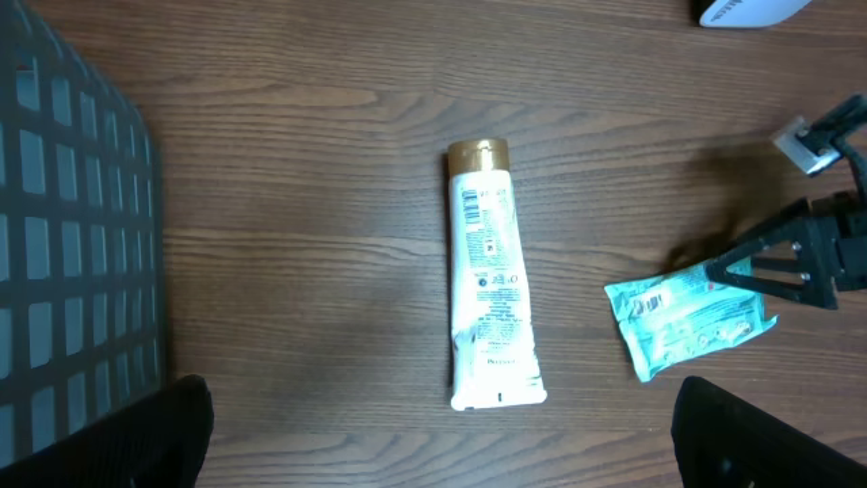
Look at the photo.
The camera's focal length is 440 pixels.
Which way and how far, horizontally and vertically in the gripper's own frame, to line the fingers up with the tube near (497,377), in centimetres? Right 4.9 centimeters and down 16.9 centimeters.
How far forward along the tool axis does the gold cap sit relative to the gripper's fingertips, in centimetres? About 25.6 centimeters.
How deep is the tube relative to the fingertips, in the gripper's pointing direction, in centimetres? About 19.0 centimeters.
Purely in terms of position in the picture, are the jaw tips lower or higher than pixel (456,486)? Higher.
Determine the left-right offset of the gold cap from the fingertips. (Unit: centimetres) Right 3.4 centimeters.
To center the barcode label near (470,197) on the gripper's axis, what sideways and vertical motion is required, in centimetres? Right 2.7 centimeters and down 4.1 centimeters.
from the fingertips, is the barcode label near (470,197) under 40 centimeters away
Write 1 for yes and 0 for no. 1
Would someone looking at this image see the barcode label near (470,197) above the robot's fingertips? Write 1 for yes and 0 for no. 1.
